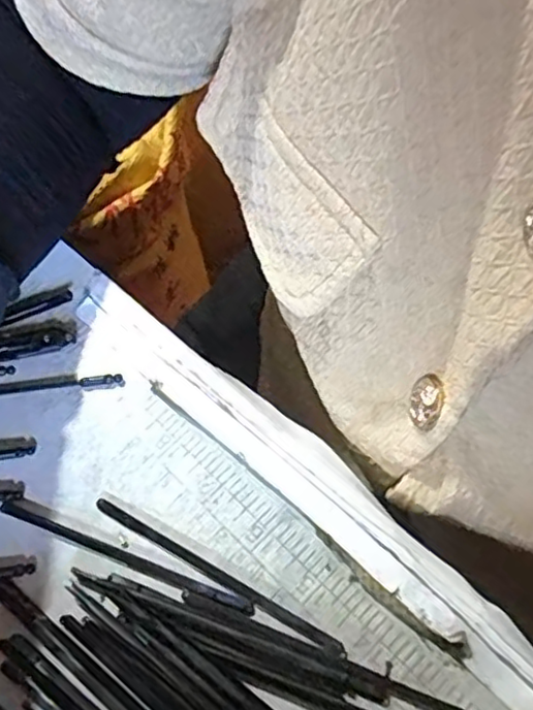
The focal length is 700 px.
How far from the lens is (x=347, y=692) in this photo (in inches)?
8.64

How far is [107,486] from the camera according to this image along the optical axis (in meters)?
0.258

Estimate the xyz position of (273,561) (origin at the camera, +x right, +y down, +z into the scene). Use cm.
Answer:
(0.2, 7.3, 24.1)

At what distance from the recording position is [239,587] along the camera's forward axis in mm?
238

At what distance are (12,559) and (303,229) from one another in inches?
6.19

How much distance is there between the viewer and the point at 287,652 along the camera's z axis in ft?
0.744

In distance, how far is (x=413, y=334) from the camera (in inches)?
9.35

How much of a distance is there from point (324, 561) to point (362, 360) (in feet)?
0.235

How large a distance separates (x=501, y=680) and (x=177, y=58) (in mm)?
251

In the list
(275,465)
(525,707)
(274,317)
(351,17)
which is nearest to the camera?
(351,17)

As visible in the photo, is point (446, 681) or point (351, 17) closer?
point (351, 17)

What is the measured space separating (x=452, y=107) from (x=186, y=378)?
13.8cm

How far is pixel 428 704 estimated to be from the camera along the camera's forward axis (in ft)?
0.710

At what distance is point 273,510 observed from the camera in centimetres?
25.0

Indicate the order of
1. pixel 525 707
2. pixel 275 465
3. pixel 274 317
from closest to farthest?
pixel 525 707
pixel 275 465
pixel 274 317

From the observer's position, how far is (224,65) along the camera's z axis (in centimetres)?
25.9

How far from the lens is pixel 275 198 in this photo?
0.784 feet

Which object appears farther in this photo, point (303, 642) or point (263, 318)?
point (263, 318)

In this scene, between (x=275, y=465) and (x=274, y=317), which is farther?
(x=274, y=317)

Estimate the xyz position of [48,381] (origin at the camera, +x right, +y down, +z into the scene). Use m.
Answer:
(-0.090, 0.011, 0.281)

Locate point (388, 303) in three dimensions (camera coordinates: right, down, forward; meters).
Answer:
(0.039, -0.016, 0.229)

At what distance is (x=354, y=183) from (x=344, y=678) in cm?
15.6

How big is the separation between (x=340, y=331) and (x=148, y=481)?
0.091 metres
